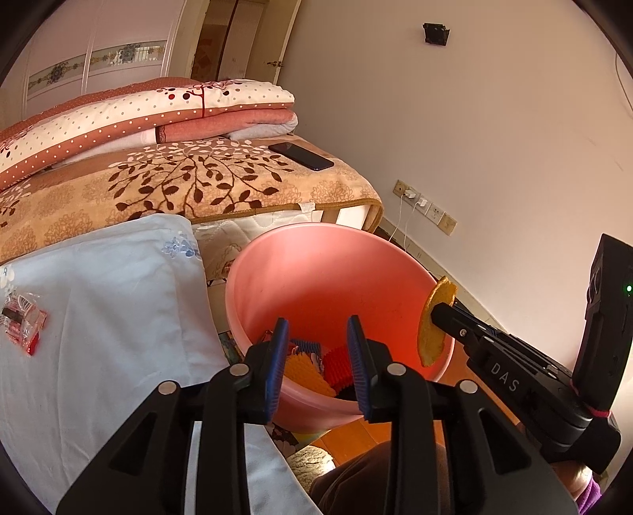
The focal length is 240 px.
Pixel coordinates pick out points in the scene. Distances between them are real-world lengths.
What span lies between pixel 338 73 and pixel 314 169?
60.43 inches

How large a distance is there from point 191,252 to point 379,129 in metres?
1.43

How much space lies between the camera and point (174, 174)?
35.1 centimetres

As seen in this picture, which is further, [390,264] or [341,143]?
[341,143]

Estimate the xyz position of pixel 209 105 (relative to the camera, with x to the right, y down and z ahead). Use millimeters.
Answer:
(-243, -353, 429)

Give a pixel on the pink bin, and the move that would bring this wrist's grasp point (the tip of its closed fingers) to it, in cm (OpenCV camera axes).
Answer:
(317, 273), offset (0.0, -1.8, 19.1)

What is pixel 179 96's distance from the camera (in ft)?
1.24

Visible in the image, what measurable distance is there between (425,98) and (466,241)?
801mm

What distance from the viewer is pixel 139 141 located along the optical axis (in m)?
0.40

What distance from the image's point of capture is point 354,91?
1366 millimetres

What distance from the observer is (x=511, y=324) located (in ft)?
3.00

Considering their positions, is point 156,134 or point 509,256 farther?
point 509,256

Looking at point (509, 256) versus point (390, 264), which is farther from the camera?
point (509, 256)

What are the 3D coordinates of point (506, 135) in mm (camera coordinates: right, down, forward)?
(867, -577, 754)

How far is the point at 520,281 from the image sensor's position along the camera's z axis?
86.0 centimetres

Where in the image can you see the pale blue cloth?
(99, 317)

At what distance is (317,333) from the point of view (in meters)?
0.40

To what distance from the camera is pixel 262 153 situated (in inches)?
19.38

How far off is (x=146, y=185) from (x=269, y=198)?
0.22 metres
